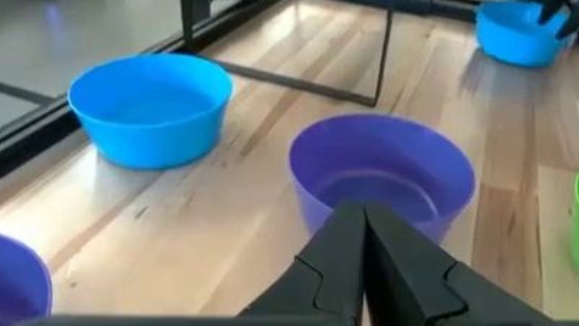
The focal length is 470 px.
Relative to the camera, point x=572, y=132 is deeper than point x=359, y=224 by 31.8 cm.
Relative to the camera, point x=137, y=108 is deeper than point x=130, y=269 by 12.5 cm.
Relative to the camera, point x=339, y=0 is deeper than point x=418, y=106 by 23.8 cm.
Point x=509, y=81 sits 48.8 cm from the camera.
